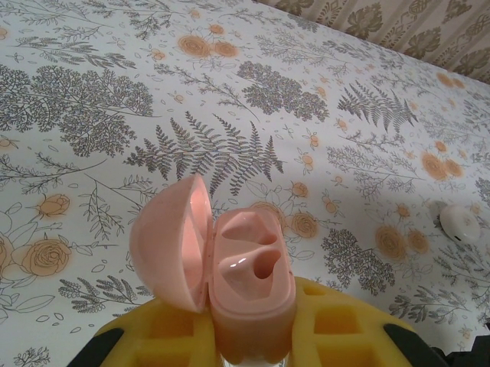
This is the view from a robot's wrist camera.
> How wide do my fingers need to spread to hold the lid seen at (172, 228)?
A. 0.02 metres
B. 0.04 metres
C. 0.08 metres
A
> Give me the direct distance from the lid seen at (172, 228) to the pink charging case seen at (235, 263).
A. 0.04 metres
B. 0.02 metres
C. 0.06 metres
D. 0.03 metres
B
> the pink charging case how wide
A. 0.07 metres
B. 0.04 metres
B
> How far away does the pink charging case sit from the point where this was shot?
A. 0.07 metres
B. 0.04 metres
A
